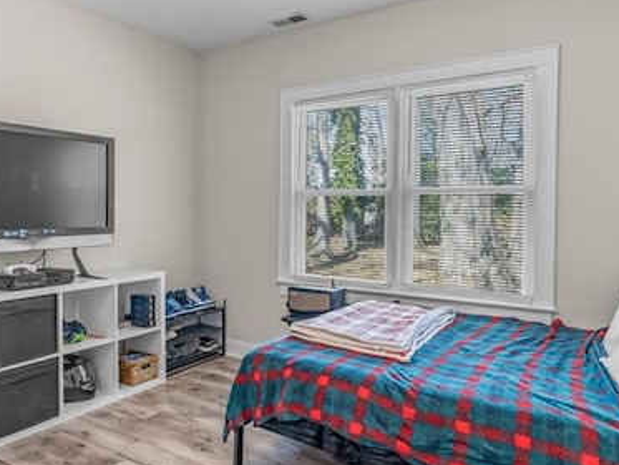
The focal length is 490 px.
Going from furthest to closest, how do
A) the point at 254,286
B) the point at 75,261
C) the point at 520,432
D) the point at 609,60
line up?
the point at 254,286
the point at 75,261
the point at 609,60
the point at 520,432

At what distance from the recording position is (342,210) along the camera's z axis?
367cm

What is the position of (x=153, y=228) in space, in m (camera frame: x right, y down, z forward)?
(-1.25, -0.04, 3.96)

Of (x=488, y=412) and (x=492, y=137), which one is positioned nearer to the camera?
(x=488, y=412)

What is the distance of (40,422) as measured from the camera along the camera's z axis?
9.29 ft

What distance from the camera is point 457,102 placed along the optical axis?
3.13 m

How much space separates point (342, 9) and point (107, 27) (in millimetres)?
1735

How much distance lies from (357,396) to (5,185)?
7.38 feet

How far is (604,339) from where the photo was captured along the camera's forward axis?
7.51 ft

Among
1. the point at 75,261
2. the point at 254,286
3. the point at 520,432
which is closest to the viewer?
the point at 520,432

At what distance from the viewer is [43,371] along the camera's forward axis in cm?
283

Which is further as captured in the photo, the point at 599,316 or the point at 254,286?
the point at 254,286

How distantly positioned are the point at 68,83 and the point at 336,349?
8.44ft

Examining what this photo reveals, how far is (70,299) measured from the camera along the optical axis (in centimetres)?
339

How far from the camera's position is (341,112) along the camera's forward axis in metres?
3.63

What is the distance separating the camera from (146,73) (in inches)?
151

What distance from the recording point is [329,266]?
3749mm

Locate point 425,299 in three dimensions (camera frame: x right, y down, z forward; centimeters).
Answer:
(76, 43, 328)

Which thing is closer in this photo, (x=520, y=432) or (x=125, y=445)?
(x=520, y=432)

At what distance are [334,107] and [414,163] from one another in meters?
0.79

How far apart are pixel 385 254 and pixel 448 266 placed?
437mm

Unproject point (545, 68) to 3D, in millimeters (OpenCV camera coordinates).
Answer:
(1353, -943, 2773)

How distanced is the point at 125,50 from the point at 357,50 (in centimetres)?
177
